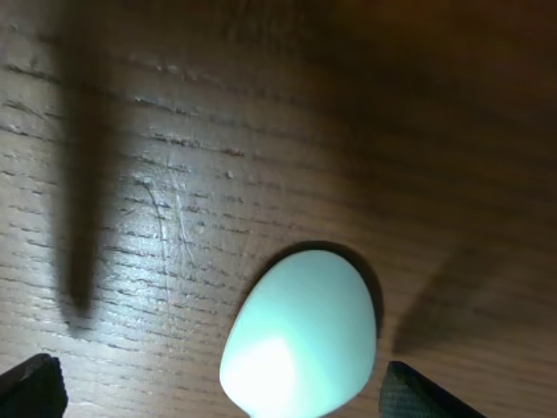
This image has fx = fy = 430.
[request] Distance and direction, both horizontal and vertical, from the gripper's aim to the light blue spoon?
[reply] right: 1.8 centimeters, up: 1.4 centimeters
